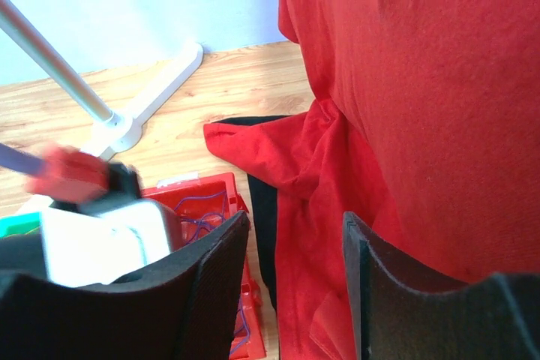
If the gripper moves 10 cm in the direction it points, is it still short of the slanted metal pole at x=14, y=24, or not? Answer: yes
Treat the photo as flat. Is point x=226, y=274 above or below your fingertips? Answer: below
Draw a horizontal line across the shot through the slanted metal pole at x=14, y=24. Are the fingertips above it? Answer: no
